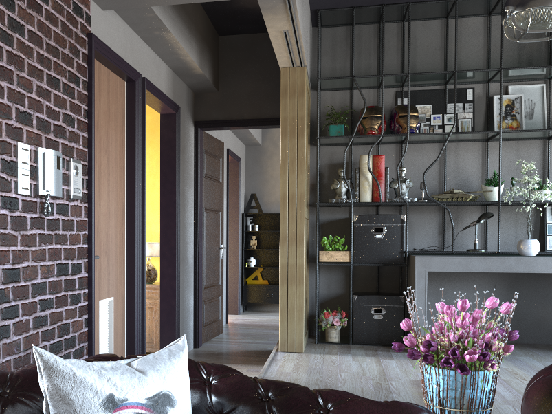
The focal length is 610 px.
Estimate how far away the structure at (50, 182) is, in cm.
338.0
